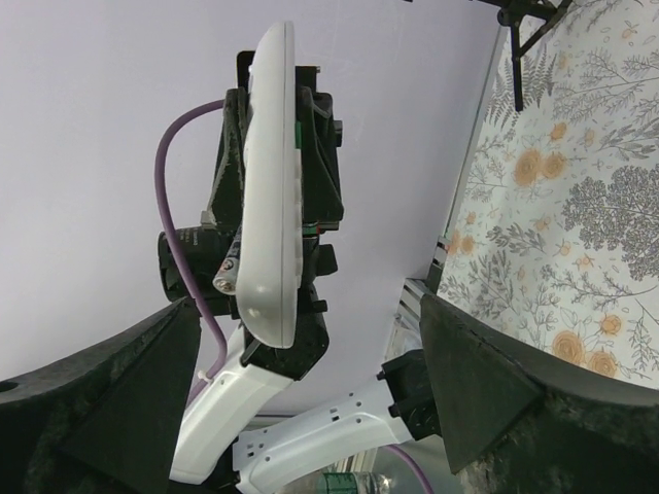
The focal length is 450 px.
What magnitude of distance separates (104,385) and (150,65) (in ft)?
2.067

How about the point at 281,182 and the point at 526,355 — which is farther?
the point at 281,182

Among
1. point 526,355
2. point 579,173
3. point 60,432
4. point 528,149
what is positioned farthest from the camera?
point 528,149

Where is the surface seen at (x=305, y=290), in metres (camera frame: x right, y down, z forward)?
(-0.020, 0.036, 0.365)

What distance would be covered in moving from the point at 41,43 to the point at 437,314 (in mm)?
664

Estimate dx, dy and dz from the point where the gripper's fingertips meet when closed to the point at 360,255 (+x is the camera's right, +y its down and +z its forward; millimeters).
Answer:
(60, -5, 626)

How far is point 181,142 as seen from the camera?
2.117 ft

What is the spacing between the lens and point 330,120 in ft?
0.896

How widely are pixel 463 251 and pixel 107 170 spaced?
1.744 feet

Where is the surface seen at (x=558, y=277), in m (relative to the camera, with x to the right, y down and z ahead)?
(0.243, 0.033, 0.482)

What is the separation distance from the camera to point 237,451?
0.486 m

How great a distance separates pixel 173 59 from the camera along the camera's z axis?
0.612 metres

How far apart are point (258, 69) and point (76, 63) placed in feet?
1.764

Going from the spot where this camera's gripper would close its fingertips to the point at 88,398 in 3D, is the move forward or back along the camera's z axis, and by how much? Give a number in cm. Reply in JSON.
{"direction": "back", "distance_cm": 7.5}

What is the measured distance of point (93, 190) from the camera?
2.103 ft

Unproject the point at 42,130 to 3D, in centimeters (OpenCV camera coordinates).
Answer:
(-39.8, -16.2, 59.9)

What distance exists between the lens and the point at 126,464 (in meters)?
0.089

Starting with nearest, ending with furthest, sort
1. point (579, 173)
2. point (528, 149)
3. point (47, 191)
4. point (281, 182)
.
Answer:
point (281, 182), point (579, 173), point (528, 149), point (47, 191)

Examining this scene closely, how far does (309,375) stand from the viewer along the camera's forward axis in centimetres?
82.3

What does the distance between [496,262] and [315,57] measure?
0.391 meters

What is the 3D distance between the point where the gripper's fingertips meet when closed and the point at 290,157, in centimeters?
5.2

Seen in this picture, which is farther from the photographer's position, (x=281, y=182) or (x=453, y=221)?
(x=453, y=221)

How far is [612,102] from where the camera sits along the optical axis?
448 mm

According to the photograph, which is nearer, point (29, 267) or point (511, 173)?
point (511, 173)

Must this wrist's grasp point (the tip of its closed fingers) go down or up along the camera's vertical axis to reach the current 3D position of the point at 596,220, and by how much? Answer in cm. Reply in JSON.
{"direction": "up", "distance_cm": 4.6}

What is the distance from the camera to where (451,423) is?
117mm

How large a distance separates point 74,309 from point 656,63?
80.2cm
